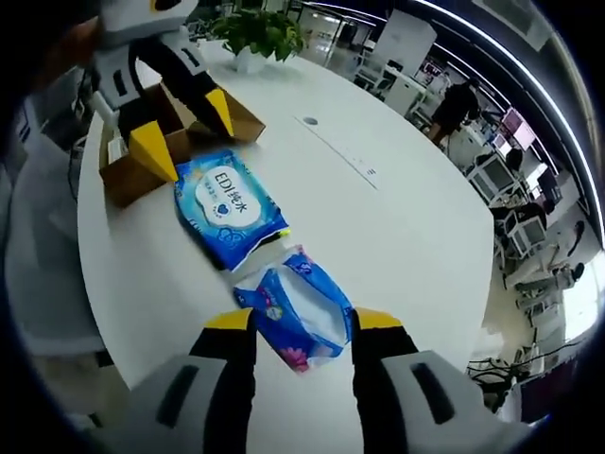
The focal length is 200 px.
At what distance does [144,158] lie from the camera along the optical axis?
0.302 ft

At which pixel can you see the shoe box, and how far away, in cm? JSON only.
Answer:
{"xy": [138, 182], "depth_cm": 22.9}

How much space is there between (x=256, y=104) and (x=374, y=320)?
0.569 meters

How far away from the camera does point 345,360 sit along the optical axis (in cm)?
21.5

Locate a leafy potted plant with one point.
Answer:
[256, 33]

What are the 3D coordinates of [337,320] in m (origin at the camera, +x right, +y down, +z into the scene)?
(0.036, 0.100, 0.187)

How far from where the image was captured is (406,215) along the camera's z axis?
39.1 cm

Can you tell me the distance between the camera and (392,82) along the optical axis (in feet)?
7.508

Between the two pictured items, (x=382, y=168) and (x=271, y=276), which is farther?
(x=382, y=168)

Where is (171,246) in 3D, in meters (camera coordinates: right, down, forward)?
(-0.184, 0.032, 0.234)

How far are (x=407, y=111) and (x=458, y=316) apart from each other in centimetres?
295.5

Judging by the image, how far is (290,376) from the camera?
0.190 m

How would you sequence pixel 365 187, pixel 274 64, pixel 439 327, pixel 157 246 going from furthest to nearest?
1. pixel 274 64
2. pixel 365 187
3. pixel 439 327
4. pixel 157 246

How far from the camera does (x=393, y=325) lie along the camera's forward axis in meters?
0.078

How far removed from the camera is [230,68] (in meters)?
0.622

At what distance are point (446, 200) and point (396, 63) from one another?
16.712ft

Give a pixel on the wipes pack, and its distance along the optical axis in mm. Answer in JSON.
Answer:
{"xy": [227, 204], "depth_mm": 251}

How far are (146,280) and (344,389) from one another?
301 mm

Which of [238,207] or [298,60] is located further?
[298,60]

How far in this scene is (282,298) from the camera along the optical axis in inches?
7.66
